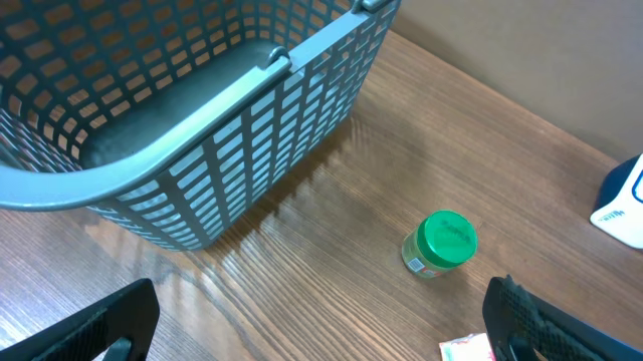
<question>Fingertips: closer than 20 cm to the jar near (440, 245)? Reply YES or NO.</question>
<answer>NO</answer>
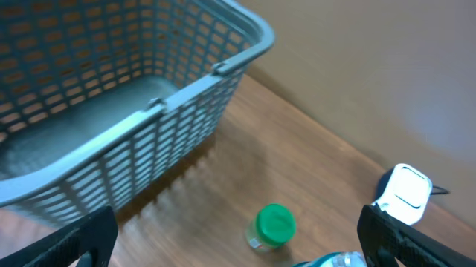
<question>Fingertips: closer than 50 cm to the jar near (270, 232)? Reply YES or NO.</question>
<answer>YES</answer>
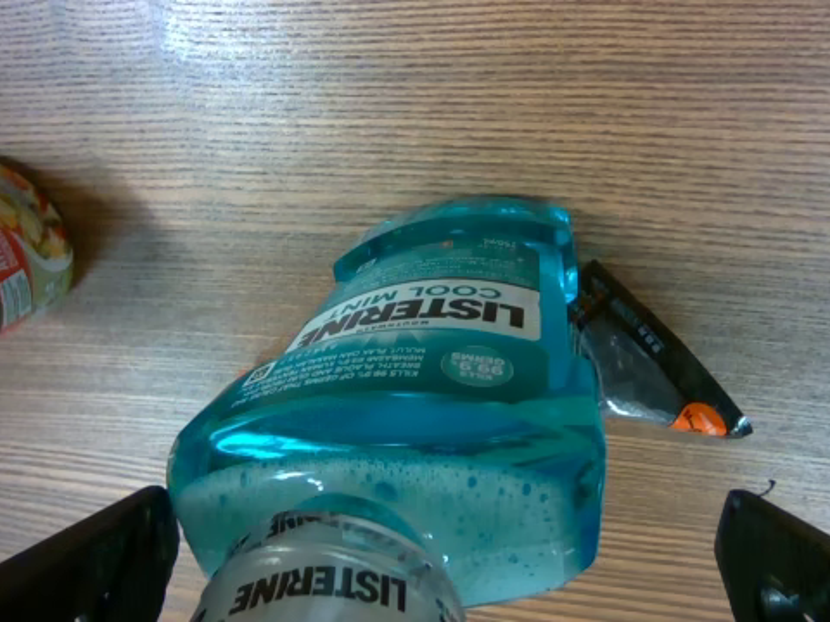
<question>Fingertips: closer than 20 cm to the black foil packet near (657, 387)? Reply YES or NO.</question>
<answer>YES</answer>
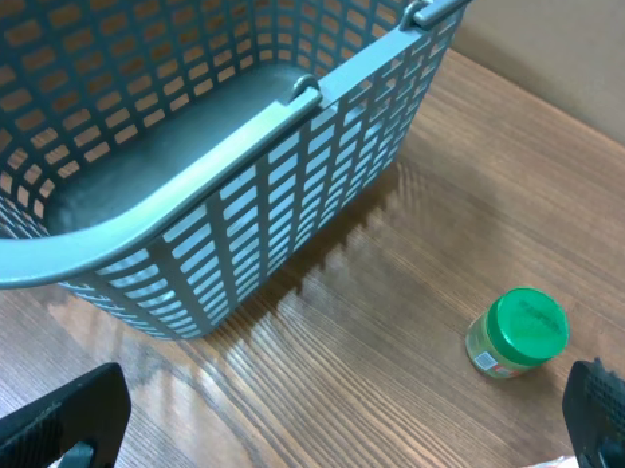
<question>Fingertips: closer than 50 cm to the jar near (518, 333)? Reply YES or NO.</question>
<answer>YES</answer>
